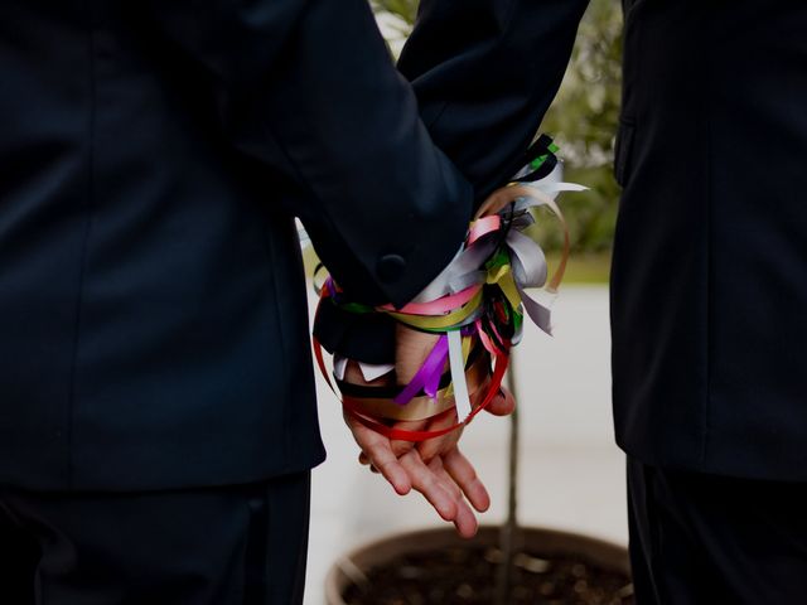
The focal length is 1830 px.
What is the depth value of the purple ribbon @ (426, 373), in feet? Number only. 4.9
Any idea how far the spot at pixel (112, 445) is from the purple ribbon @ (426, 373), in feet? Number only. 1.0
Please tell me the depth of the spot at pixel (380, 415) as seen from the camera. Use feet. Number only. 5.0
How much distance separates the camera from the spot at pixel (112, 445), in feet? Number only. 4.2
